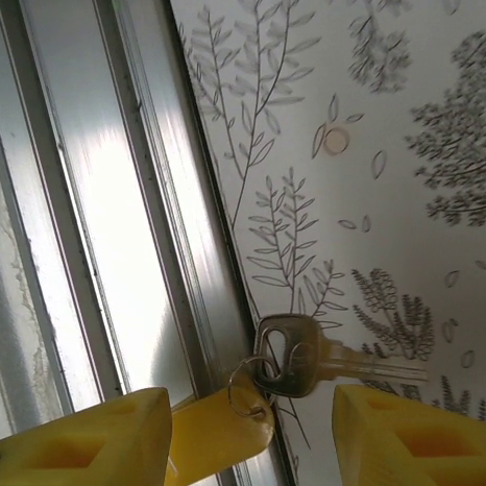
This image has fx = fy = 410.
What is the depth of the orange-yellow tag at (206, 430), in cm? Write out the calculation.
Physical size: about 2.1 cm
Edges: (190, 403), (228, 467)
Size in pixels = sqrt((228 - 190)^2 + (467 - 403)^2) = 74 px
Distance from the camera = focal length * physical size / size in pixels = 410 * 2.1 / 74 = 11.6 cm
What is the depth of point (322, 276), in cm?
12.2
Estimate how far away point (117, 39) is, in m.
0.122
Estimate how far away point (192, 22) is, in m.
0.120
